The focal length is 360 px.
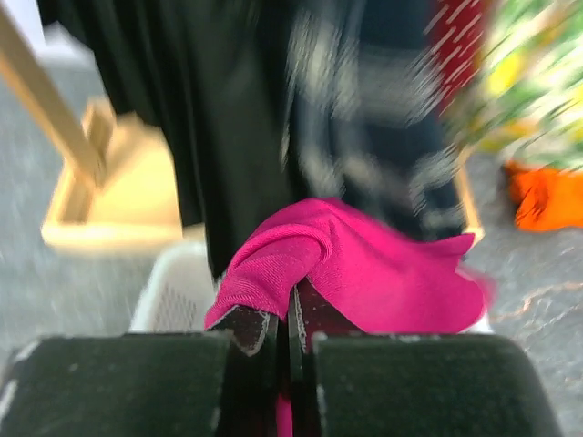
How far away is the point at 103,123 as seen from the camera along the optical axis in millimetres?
559

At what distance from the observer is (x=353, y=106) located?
7.87 inches

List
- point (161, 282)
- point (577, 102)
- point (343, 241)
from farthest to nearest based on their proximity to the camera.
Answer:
point (161, 282) → point (577, 102) → point (343, 241)

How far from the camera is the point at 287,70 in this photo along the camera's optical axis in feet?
0.752

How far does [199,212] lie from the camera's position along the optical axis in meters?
0.367

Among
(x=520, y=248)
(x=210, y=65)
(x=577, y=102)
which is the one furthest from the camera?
(x=520, y=248)

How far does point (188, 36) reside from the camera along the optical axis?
0.191 meters

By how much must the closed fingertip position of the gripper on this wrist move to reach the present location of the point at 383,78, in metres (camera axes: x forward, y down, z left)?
(0.034, -0.093, -0.050)

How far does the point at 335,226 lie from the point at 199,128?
0.136 m

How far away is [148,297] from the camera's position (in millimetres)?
359

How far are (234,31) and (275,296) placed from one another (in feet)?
0.505

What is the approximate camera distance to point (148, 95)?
0.388 m

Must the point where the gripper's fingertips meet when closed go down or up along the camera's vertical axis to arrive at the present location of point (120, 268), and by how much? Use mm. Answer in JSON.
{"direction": "down", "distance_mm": 45}

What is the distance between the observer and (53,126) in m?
0.423

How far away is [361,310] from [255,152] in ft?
0.455

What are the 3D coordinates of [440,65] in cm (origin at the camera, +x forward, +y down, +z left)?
(19.0, -8.3, -8.1)

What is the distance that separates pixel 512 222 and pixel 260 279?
558mm

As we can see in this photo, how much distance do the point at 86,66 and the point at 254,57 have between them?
0.610 metres

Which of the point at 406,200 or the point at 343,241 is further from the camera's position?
the point at 406,200

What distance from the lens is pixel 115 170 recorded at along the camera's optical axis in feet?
1.783

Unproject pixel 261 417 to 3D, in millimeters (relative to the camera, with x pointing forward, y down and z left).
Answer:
(61, 34, 5)

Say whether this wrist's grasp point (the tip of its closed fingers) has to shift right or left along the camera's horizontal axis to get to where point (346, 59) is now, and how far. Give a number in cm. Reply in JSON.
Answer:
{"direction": "right", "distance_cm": 3.1}

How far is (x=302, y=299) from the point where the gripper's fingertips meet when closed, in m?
0.050

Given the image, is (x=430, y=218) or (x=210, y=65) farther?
(x=430, y=218)

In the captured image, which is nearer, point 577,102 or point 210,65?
point 210,65

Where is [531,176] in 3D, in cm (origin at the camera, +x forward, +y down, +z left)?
(52.2, -6.4, -35.8)

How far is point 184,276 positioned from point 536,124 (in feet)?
1.176
